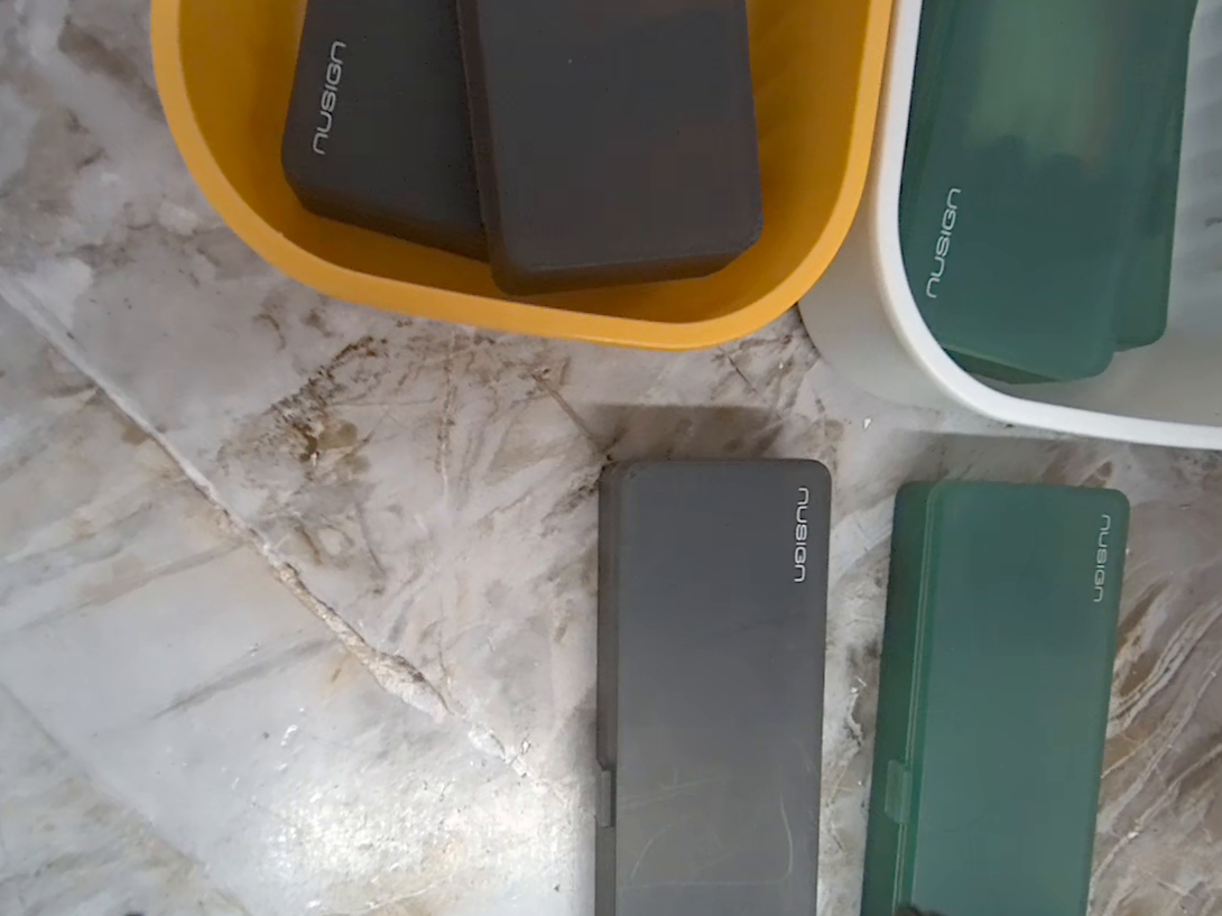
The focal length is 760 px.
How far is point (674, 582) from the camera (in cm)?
22.5
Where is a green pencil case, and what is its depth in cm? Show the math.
Position in the image: (1007, 556)
Edge pixels: (872, 780), (1096, 800)
Apparent size = sqrt((1096 - 872)^2 + (800 - 780)^2) = 225 px
True size: about 7.3 cm
Distance from the camera = focal length * true size / apparent size = 760 * 7.3 / 225 = 24.7 cm
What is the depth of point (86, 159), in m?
0.213
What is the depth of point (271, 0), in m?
0.197
